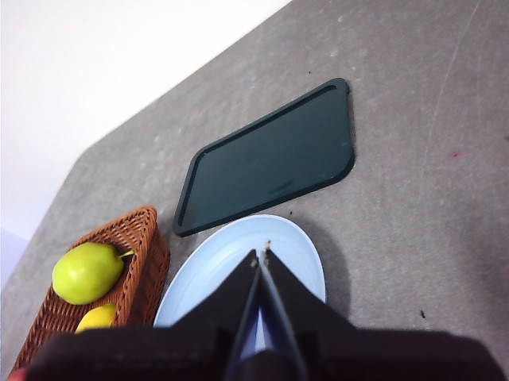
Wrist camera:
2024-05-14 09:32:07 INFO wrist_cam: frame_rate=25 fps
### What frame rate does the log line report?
25 fps

### teleop check: sideways distance from claw to the plate at (x=207, y=271) in centimeters?
5.9 cm left

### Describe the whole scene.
A dark gripper reaches in from the bottom of the view, over a round pale plate on a grey surface. Behind the plate is a dark rectangular tray with rounded corners, and to the left is a brown woven basket holding a yellow-green fruit and a smaller yellow item. The surface ends at the upper left, where a pale area shows beyond it.

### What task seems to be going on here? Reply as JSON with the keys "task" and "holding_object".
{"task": "tabletop pick and place, with the gripper over a round pale plate", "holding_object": "unclear"}

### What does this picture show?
It shows a gripper above a grey surface with a pale round plate, a dark tray and a woven basket of fruit-like items.

### how do i move the hand so it points straight at the spot at (x=97, y=317), left/right and up/down
(in centimeters)
18.5 cm left and 21.0 cm down

